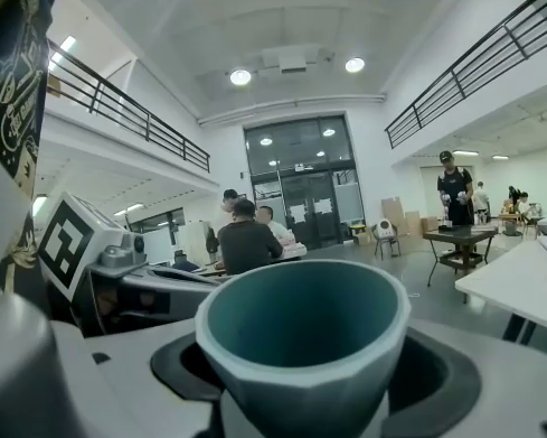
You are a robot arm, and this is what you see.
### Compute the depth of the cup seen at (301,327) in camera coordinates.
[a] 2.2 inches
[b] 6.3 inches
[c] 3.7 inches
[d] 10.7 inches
c

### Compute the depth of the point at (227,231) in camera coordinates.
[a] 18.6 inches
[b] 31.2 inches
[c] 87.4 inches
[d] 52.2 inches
d

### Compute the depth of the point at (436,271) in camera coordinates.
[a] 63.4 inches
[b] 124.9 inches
a

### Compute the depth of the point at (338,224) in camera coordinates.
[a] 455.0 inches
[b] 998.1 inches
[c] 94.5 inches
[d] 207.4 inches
d

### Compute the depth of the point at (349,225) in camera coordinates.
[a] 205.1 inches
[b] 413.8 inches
a

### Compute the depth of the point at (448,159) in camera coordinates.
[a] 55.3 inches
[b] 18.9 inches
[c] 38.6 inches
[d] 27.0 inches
a

